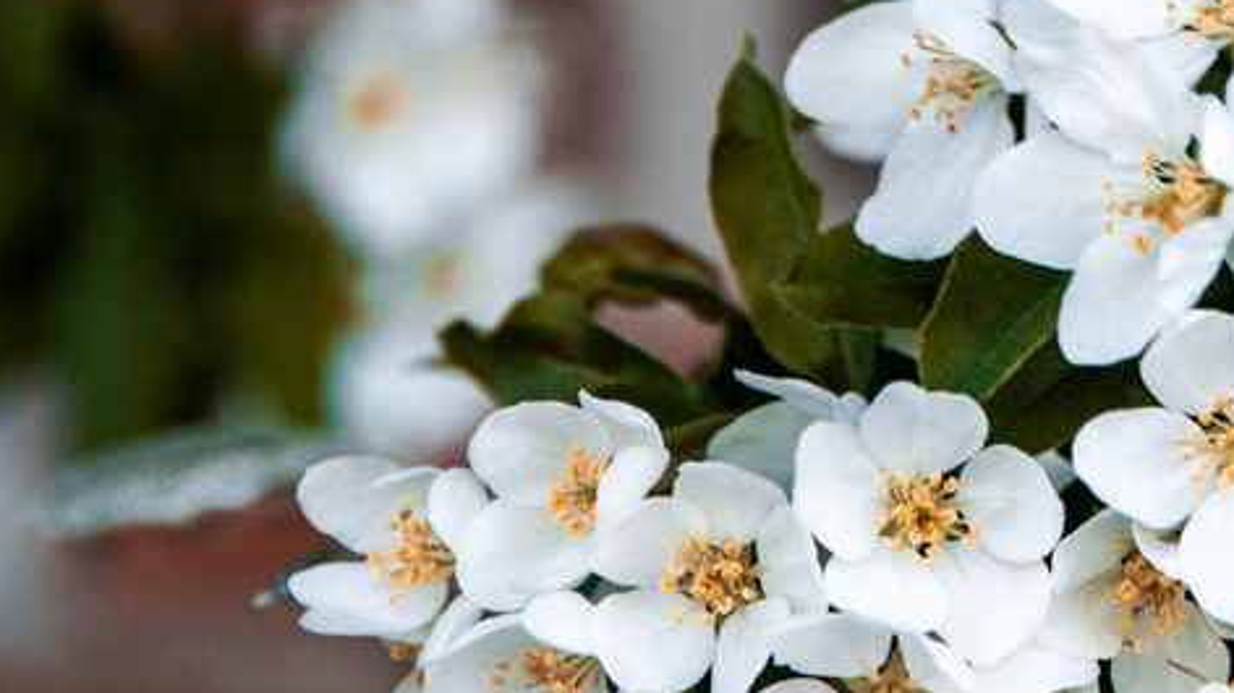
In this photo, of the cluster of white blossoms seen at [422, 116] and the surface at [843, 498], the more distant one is the cluster of white blossoms seen at [422, 116].
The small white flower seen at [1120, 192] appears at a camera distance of 47.0 centimetres.
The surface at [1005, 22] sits 48.0 centimetres from the camera.
